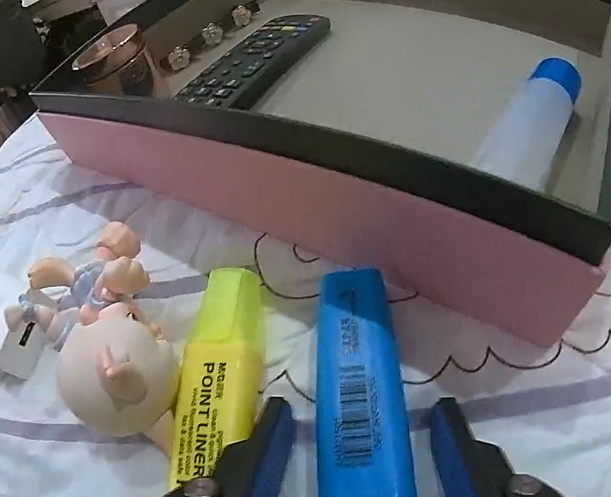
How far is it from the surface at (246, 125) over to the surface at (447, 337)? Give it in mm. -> approx 88mm
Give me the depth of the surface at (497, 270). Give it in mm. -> I'd say 100mm.
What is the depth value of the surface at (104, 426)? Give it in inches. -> 4.1in.
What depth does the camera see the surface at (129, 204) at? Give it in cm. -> The depth is 19.2cm.
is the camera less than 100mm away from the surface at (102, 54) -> No
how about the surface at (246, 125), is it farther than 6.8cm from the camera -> Yes
